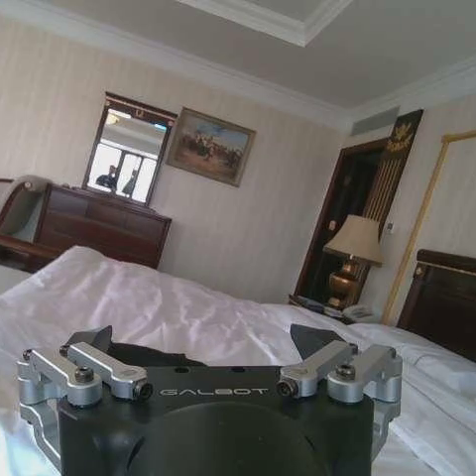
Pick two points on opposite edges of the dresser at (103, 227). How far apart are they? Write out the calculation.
Real size ≈ 112.8 cm
Opposite edges: (41, 213), (163, 242)
Apparent size = √((163 - 41)² + (242 - 213)²) = 125 px
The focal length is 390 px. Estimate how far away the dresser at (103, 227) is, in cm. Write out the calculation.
Distance from the camera = focal length · real size / apparent size = 390 · 112.8 / 125 = 351.9 cm
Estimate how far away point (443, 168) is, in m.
2.609
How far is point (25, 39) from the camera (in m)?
3.745
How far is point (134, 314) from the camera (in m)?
1.234
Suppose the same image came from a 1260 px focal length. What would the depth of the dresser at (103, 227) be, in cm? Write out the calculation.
Distance from the camera = focal length · real size / apparent size = 1260 · 112.8 / 125 = 1137.0 cm
